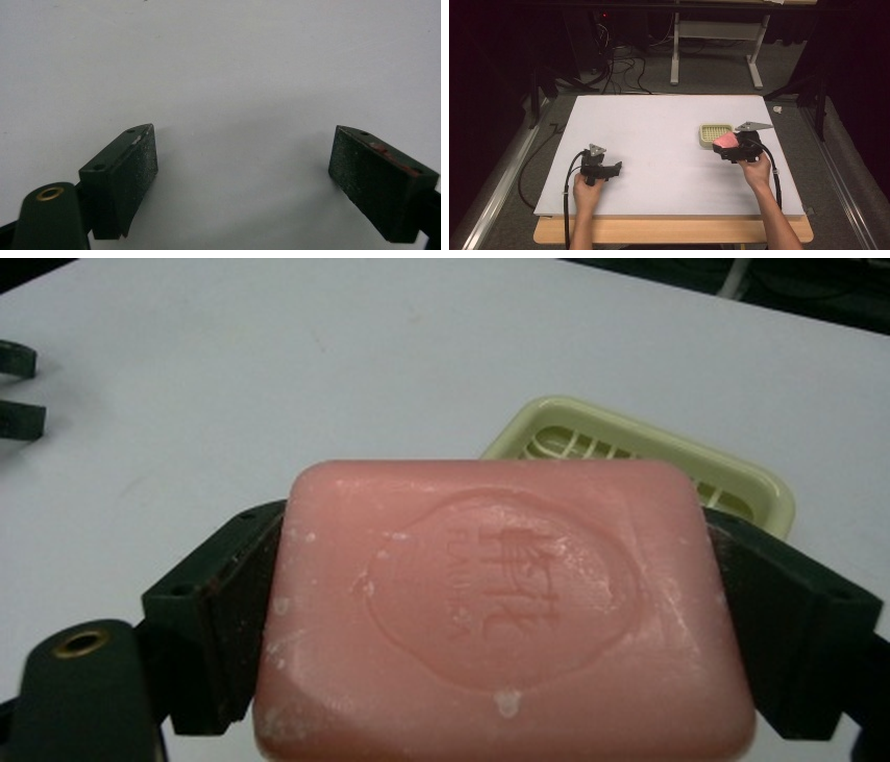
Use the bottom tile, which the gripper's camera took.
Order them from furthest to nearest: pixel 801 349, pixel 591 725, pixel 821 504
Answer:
1. pixel 801 349
2. pixel 821 504
3. pixel 591 725

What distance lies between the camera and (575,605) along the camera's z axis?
68mm

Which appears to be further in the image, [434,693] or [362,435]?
[362,435]

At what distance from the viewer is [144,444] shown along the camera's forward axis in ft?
0.936

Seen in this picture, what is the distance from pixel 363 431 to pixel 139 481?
13.5 centimetres

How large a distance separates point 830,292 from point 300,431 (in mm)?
1882

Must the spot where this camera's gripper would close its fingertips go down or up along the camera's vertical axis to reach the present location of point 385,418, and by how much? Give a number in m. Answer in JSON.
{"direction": "up", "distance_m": 0.062}

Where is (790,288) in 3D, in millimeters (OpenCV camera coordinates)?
(1132, -724, 1482)

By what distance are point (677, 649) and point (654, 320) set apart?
308 millimetres

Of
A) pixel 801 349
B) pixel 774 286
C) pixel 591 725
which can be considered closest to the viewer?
pixel 591 725

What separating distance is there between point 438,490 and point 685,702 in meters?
0.048

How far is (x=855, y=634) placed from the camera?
62mm

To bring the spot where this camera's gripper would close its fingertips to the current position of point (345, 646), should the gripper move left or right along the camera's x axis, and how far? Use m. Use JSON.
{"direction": "left", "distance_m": 0.023}

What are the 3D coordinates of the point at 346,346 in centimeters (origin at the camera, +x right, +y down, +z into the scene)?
(-6.9, -11.5, 32.3)

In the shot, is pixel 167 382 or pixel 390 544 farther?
pixel 167 382

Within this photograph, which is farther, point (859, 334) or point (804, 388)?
point (859, 334)

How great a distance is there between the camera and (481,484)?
79 millimetres

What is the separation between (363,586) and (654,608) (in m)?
0.044

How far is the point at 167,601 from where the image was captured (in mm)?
62

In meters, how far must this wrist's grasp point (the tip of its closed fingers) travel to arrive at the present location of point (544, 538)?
0.040

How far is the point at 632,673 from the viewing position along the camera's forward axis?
6.4cm

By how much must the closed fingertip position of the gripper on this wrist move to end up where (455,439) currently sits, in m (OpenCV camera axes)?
(-0.003, -0.047, 0.149)

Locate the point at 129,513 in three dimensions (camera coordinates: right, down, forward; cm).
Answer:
(-17.5, 0.2, 25.2)

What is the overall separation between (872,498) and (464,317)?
25.9cm

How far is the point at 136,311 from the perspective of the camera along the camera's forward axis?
384 millimetres

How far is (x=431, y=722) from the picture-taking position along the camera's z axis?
61 mm

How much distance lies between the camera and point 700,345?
29.1 cm
